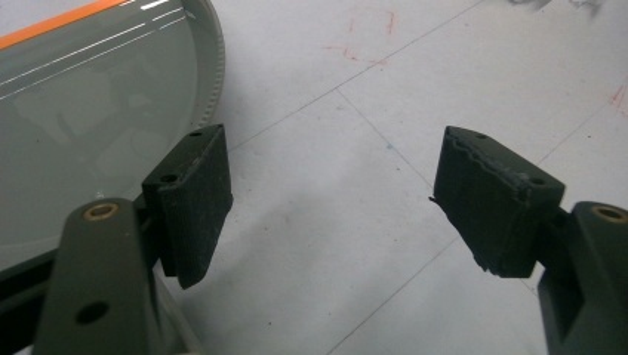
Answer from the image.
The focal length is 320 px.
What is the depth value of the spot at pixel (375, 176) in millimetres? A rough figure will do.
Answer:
148
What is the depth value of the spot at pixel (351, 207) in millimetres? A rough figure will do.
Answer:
141
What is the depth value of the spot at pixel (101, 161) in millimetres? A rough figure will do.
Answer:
144
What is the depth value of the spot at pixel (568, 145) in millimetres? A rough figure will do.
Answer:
158
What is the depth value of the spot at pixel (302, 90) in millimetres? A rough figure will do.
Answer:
167
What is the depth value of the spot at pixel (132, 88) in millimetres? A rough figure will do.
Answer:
161
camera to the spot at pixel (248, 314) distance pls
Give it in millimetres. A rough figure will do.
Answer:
122
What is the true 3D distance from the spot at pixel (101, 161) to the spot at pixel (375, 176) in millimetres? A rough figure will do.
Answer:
124
